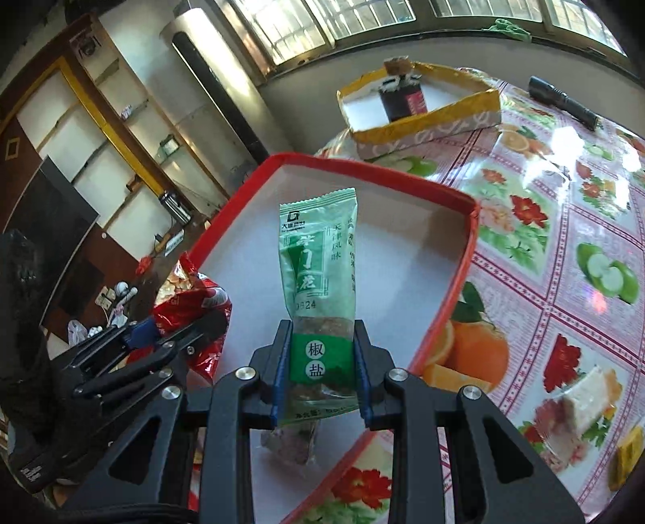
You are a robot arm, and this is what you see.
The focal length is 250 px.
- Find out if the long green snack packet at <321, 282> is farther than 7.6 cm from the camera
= yes
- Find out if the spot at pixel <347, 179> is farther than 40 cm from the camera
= no
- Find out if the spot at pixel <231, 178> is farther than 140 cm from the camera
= yes
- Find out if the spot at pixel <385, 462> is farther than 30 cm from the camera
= no
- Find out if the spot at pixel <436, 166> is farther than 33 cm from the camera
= no
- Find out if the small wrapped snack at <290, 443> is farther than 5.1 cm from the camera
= yes
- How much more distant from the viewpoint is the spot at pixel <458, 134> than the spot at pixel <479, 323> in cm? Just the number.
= 7.9
